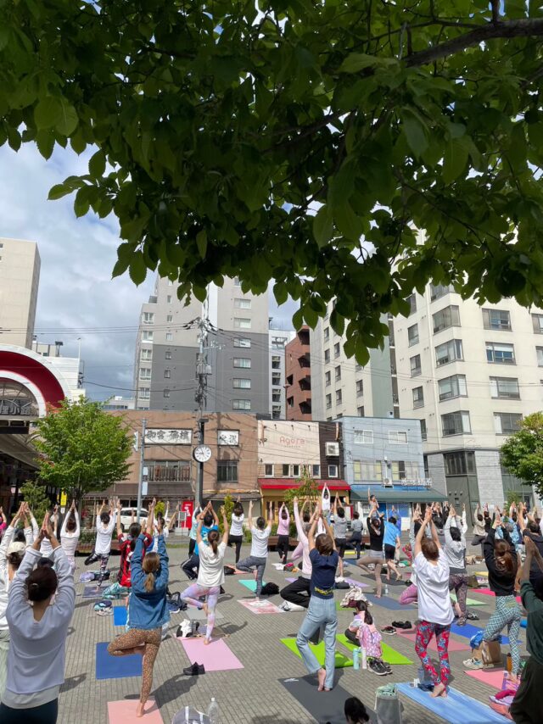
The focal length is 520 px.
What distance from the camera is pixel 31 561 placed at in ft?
16.4

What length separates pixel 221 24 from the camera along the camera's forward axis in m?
3.88

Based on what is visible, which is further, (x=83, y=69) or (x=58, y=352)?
(x=58, y=352)

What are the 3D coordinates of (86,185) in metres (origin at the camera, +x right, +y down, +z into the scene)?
(-1.22, -1.16, 3.40)

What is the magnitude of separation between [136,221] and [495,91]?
2.24 metres

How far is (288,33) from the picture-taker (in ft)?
10.7

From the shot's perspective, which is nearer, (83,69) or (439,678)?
(83,69)

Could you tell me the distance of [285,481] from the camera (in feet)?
135

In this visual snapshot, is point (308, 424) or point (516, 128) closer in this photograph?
point (516, 128)

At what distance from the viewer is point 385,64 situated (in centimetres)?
215

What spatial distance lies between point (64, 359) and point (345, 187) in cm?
7295

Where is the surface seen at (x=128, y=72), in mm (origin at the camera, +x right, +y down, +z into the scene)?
(-961, -1947, 3482)

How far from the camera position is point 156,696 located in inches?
270

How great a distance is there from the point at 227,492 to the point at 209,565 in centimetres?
3163

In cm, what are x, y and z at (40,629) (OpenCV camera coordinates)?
(-187, 217, 420)

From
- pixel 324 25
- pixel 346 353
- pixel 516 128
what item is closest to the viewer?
pixel 516 128

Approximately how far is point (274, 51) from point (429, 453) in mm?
46004

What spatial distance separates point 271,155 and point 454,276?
7.31 ft

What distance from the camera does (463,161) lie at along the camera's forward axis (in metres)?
2.25

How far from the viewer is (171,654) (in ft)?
28.5

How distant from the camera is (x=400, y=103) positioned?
2.03 m

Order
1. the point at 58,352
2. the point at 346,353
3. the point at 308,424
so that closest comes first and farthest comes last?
the point at 346,353 → the point at 308,424 → the point at 58,352

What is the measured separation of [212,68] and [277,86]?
0.94 metres
